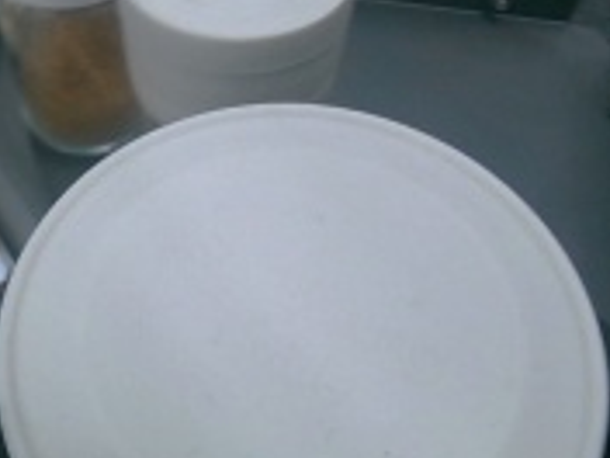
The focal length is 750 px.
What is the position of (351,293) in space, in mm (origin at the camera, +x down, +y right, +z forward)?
(6, 4, 71)

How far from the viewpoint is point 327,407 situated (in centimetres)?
6.4

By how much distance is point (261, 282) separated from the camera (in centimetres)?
7.1

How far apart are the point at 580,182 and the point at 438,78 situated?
3.19 inches

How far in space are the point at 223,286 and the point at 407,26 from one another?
0.34m

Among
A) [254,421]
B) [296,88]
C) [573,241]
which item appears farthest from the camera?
[573,241]

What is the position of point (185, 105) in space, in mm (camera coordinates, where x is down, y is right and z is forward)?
(-30, -29, 183)

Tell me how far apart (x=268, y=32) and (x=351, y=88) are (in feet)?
0.67

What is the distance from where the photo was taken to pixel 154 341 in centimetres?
6.6

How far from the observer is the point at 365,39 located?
1.267 feet

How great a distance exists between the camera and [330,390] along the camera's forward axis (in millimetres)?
65

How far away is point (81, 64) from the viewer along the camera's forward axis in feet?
0.86

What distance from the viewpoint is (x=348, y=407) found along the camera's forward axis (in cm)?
6.4

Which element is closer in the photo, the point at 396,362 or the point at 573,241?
the point at 396,362

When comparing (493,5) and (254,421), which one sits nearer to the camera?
(254,421)

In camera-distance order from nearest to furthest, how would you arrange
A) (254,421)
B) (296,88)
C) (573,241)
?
1. (254,421)
2. (296,88)
3. (573,241)

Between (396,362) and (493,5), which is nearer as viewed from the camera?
(396,362)

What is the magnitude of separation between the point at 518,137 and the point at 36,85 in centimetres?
21.3

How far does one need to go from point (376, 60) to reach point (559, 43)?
89 millimetres

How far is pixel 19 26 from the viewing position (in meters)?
0.25

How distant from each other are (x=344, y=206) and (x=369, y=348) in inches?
0.62

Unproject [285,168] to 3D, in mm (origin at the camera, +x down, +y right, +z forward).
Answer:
(-6, -2, 79)

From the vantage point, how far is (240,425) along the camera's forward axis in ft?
0.20
